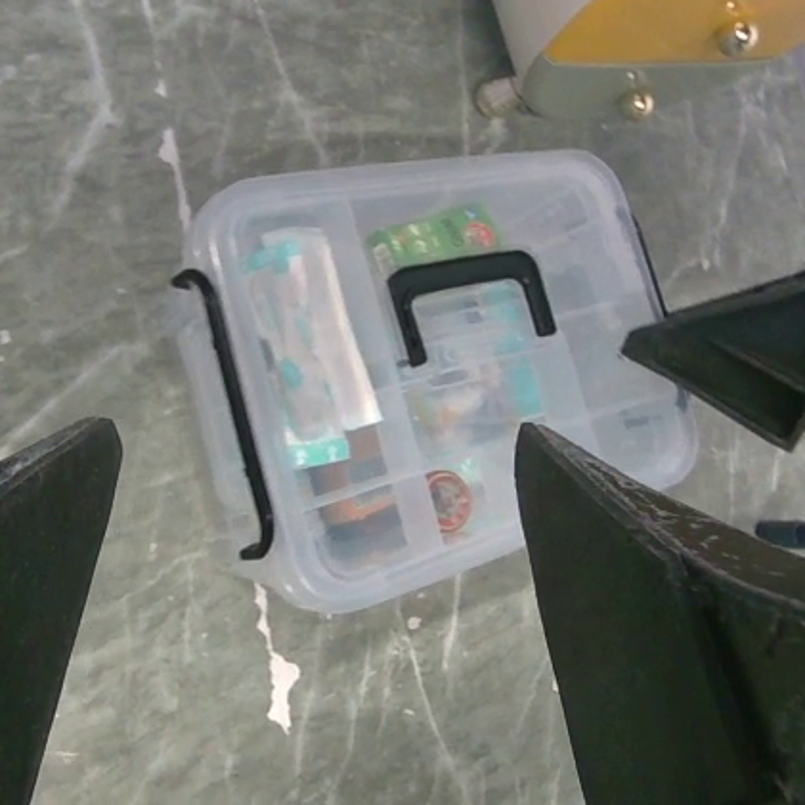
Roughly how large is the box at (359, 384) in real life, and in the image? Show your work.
Physical size ≈ 20.8 cm
Edges: (197, 413), (621, 340)
Size in pixels = √((621 - 197)² + (413 - 340)²) = 430 px
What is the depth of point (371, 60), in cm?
48.6
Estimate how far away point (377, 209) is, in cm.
30.7
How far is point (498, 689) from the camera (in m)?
0.430
